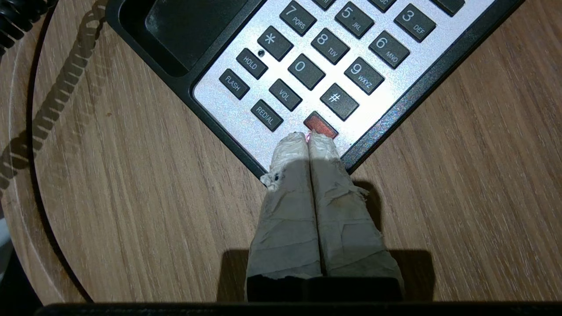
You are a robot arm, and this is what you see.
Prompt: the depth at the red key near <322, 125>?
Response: roughly 12.5 cm

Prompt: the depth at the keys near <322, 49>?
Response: roughly 12.5 cm

